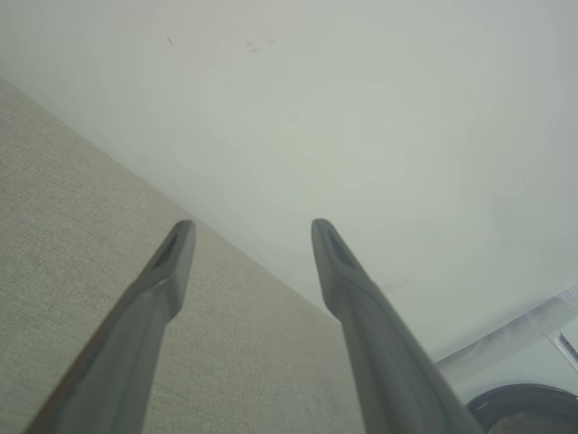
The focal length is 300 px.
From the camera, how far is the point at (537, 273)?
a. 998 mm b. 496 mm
a
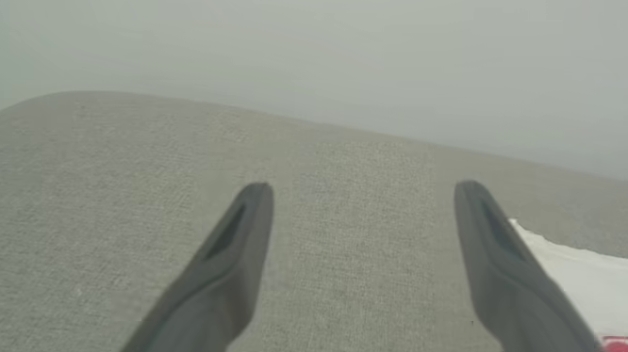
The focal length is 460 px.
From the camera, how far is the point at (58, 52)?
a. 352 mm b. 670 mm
b
